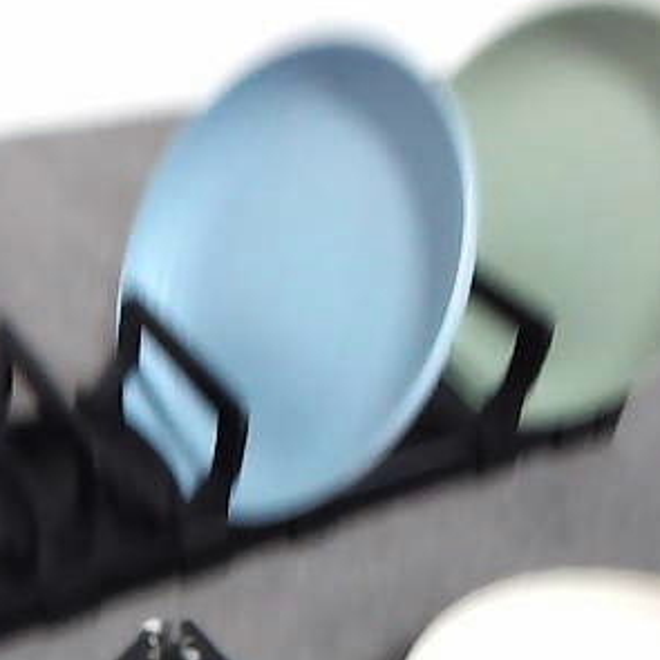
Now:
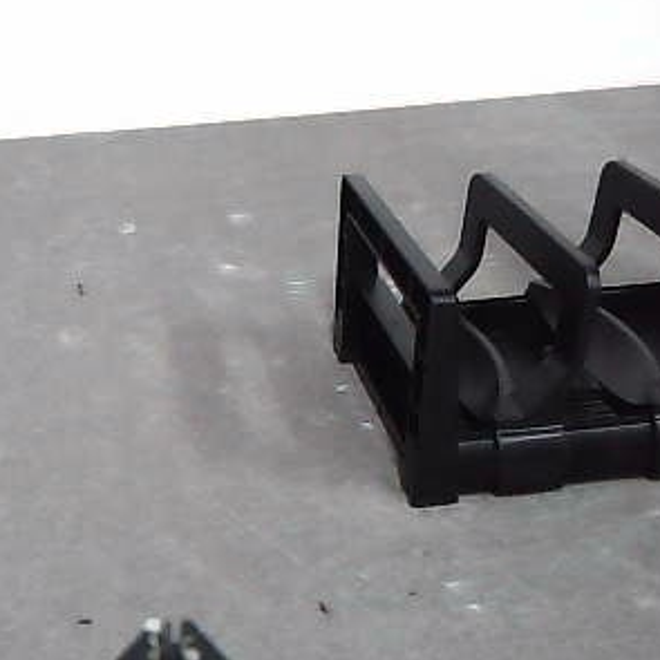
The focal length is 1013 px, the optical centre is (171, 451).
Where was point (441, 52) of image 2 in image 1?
out of view
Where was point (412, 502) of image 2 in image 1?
out of view
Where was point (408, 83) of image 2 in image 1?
out of view
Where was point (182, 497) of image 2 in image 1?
out of view
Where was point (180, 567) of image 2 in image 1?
out of view
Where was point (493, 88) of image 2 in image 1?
out of view
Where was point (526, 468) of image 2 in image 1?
out of view
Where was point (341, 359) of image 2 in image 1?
out of view
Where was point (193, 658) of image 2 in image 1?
on the gripper
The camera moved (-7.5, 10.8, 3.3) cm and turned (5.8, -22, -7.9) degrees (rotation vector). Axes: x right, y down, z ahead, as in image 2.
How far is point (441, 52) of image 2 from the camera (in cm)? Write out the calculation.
In image 1: out of view, so can't triangulate
Estimated depth ≈ 76.0 cm
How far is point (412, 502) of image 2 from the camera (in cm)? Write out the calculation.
In image 1: out of view, so can't triangulate
Estimated depth ≈ 34.9 cm
